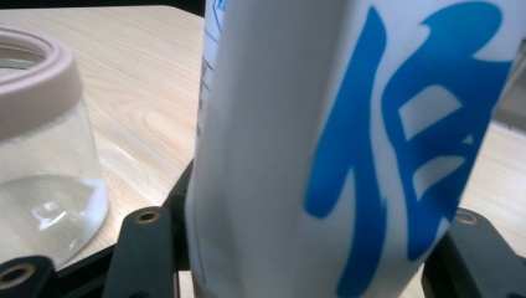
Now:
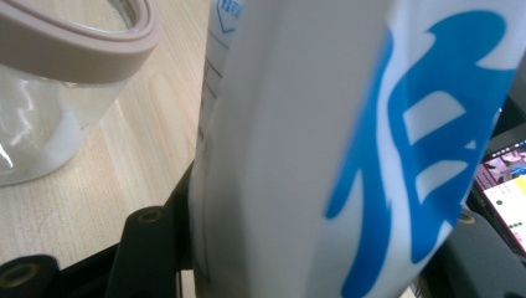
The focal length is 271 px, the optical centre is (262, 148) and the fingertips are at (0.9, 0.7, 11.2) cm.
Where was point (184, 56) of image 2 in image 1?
[162, 85]
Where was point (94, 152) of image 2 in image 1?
[125, 197]
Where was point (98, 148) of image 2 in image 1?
[126, 193]
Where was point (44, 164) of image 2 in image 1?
[89, 227]
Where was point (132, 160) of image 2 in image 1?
[164, 189]
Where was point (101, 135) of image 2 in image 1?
[117, 177]
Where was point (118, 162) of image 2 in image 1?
[152, 196]
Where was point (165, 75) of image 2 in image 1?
[154, 108]
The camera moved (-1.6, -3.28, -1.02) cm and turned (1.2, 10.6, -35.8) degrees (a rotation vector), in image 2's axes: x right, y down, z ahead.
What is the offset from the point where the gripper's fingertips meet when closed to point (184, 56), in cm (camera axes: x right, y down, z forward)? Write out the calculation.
Match in image 1: (162, 85)
Lens distortion: small
With the camera's turn undone = (162, 85) rotated by (-1.2, -10.6, 35.8) degrees = (165, 21)
Shift in y = 21 - 56 = -35 px
Pixels from centre = 21 - 148 = -127 px
Depth = (focal length * move down - pixels from centre * move ahead) / shift = (271 * (-3.28) - (-127) * (-1.02)) / (-35) = (-888.88 - 129.54) / (-35) = -1018.42 / (-35) = 29.1 cm
Right of the camera: about -8.5 cm
Down from the camera: about -10.0 cm
Offset = (right, down, depth) - fingertips = (-8.5, -10.0, 29.1) - (0.9, 0.7, 11.2) = (-9.4, -10.7, 17.9) cm
Between the fingers? no
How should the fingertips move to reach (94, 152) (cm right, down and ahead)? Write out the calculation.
Match in image 1: (125, 197)
Lens distortion: small
With the camera's turn undone = (125, 197) rotated by (-1.2, -10.6, 35.8) degrees = (52, 92)
Shift in y = 92 - 152 = -60 px
Pixels from centre = 92 - 148 = -56 px
Depth = (focal length * move down - pixels from centre * move ahead) / shift = (271 * (-3.28) - (-56) * (-1.02)) / (-60) = (-888.88 - 57.12) / (-60) = -946 / (-60) = 15.8 cm
Right of the camera = (x - centre x) * depth / focal length = (94 - 262) * 15.8 / 271 = -9.8 cm
Down from the camera = (y - centre y) * depth / focal length = (152 - 148) * 15.8 / 271 = 0.2 cm
Offset = (right, down, depth) - fingertips = (-9.8, 0.2, 15.8) - (0.9, 0.7, 11.2) = (-10.7, -0.5, 4.6) cm
Between the fingers? no
